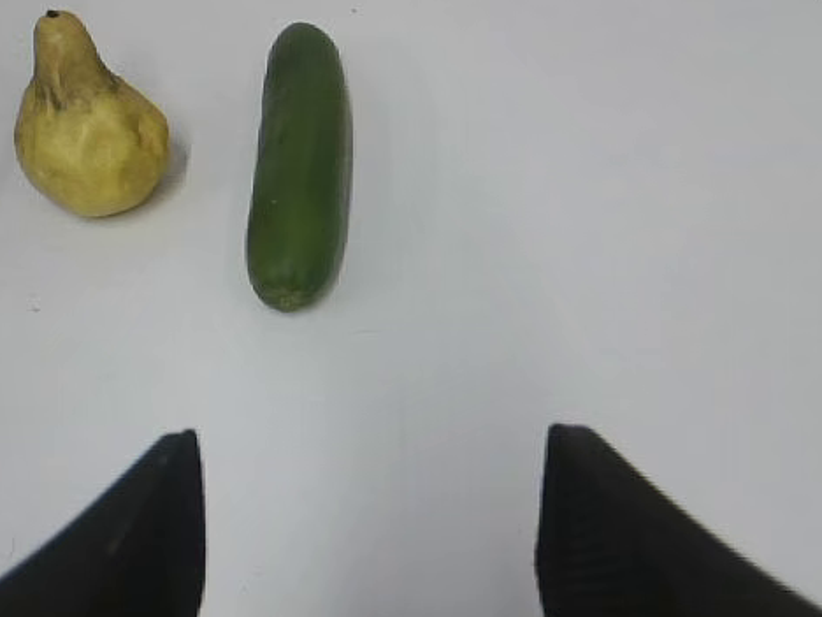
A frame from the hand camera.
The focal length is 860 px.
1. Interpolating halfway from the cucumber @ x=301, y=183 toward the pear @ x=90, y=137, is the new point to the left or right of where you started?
Left.
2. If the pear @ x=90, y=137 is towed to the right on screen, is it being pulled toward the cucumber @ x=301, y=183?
Yes.
